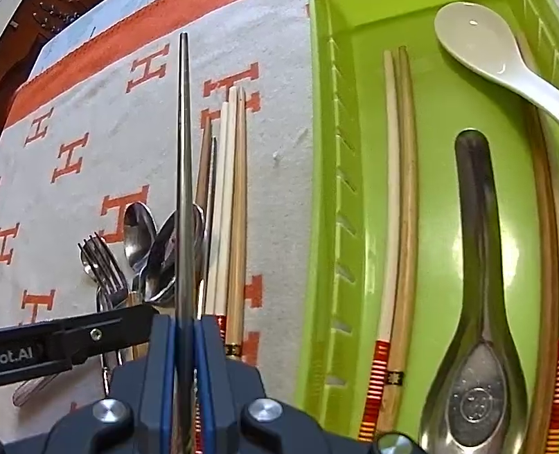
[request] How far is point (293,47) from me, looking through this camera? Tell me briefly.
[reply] 26.4cm from the camera.
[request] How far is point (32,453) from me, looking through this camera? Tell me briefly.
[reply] 6.4cm from the camera.
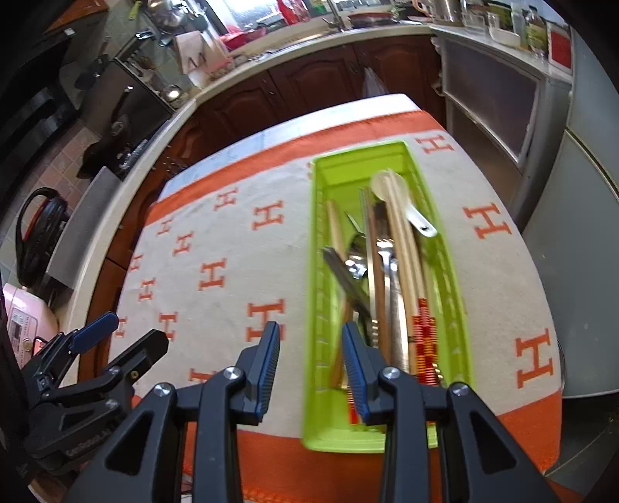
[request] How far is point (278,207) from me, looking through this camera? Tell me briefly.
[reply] 32.2cm from the camera.
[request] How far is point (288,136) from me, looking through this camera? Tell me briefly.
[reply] 42.2cm from the camera.
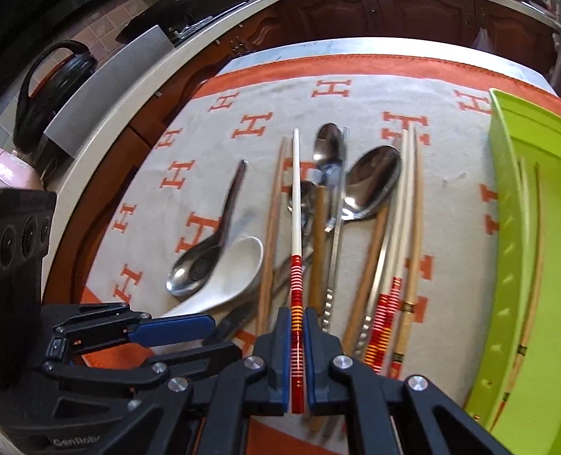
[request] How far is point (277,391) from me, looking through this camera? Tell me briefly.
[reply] 6.6cm from the camera.
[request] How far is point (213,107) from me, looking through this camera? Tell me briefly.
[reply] 35.3cm from the camera.
